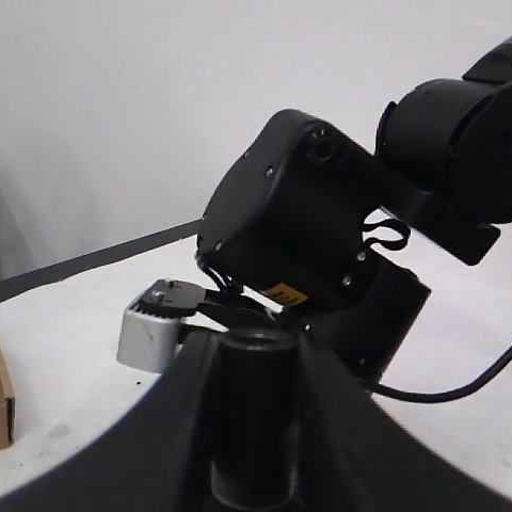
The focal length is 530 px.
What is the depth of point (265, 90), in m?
0.88
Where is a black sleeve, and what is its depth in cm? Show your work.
Position in the image: (252, 427)
Opposite edges: (218, 417), (294, 421)
Apparent size = sqrt((294 - 218)^2 + (421 - 417)^2) = 76 px
Real size: about 1.5 cm
Distance = focal length * real size / apparent size = 530 * 1.5 / 76 = 10.5 cm
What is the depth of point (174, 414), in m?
0.08
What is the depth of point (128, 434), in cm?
7.6
